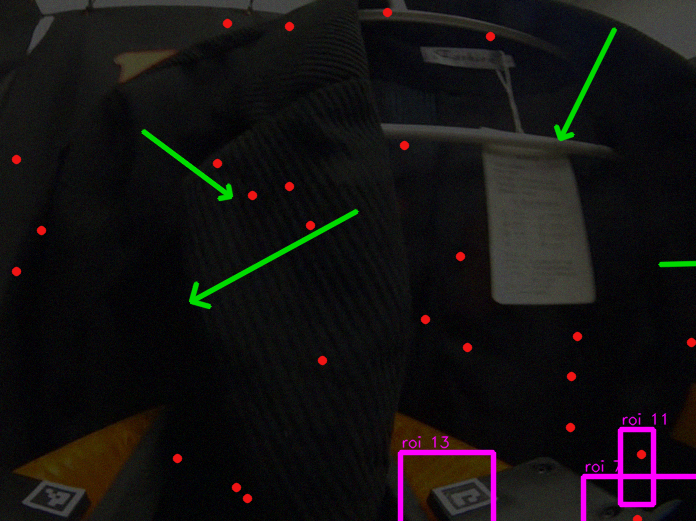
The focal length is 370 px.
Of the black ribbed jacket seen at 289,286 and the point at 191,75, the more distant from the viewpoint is the point at 191,75.
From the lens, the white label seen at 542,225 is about 13.6 cm away.
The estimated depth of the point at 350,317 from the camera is 9.2 cm.
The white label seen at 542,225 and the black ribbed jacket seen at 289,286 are 11.0 cm apart.
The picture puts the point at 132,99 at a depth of 14.2 cm.
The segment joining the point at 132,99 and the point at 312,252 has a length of 14.2 cm.
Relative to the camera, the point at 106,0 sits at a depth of 71.5 cm.
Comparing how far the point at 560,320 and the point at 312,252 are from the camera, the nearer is the point at 312,252.
